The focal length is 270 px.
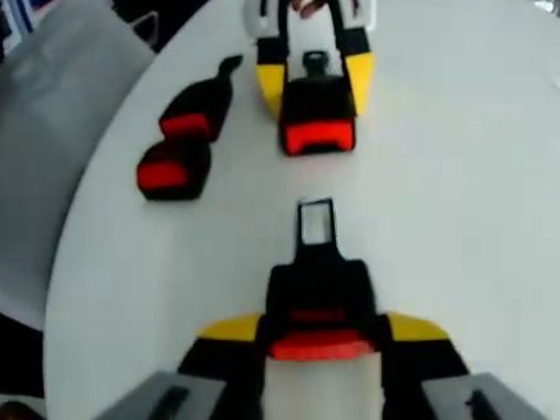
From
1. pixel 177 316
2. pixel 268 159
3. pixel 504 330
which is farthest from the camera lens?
pixel 268 159

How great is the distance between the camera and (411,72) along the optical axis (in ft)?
0.727

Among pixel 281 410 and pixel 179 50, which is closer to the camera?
pixel 281 410

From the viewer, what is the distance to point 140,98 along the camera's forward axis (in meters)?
0.298

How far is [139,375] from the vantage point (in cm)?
12.6

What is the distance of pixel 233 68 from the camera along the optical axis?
0.898ft

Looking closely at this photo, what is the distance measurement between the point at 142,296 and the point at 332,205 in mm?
135

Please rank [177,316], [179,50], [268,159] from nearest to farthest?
[177,316] < [268,159] < [179,50]

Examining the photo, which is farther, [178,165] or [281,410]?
[178,165]

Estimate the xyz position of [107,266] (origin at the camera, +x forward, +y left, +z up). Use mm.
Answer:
(171, 131, -43)

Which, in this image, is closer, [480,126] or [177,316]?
[177,316]

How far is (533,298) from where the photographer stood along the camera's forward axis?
9.9 cm

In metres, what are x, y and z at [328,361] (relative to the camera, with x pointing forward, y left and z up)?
(0.116, -0.022, -0.074)

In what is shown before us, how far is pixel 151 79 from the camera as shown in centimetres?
32.5

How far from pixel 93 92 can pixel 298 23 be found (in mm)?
313

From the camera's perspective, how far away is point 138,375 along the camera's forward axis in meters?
0.126

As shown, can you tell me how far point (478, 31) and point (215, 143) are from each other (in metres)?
0.431

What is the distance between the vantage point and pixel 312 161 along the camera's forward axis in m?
0.182

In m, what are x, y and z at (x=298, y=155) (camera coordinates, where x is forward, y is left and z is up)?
(0.183, -0.012, 0.037)

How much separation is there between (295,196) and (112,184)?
0.569ft

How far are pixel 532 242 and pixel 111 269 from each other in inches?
11.39

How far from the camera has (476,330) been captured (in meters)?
0.104

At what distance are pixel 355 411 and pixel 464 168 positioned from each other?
16.6 cm
